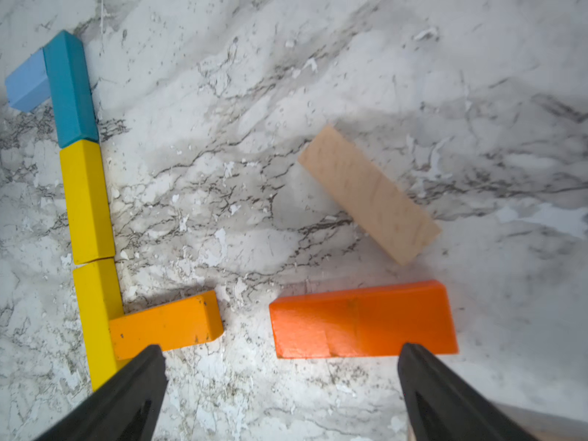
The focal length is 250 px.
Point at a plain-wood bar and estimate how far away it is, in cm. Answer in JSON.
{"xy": [367, 195], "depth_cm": 12.6}
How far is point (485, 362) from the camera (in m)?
0.120
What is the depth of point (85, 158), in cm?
19.9
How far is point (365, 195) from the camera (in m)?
0.126
